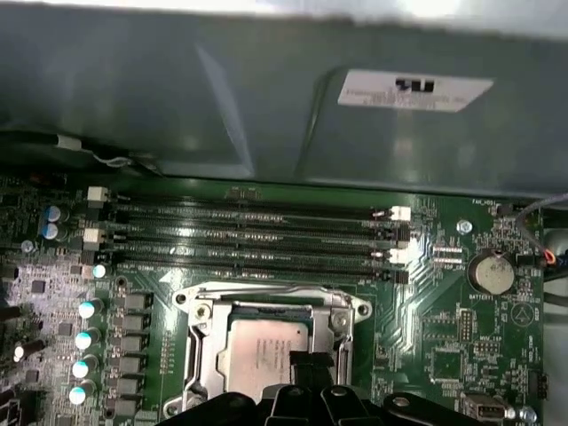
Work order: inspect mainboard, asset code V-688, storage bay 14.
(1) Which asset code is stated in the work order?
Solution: The asset code stated in the work order is V-688.
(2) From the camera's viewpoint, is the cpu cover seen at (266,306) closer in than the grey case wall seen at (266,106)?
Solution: No
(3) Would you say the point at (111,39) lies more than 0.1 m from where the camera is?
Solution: No
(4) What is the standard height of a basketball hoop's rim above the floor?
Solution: Ten feet, or about 3.05 metres.
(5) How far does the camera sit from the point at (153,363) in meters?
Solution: Around 0.18 m.
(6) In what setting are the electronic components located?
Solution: They are mounted on a green circuit board beside a grey metal wall.
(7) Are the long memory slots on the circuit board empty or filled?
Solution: They appear empty.
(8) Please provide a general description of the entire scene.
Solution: A green circuit board is seen from above, with a processor held in a metal frame, a row of long dark slots and a round battery. A grey metal wall bearing a white label stands behind the board, and some cables are visible near the sides. Part of a black gripper extends into view from the bottom.
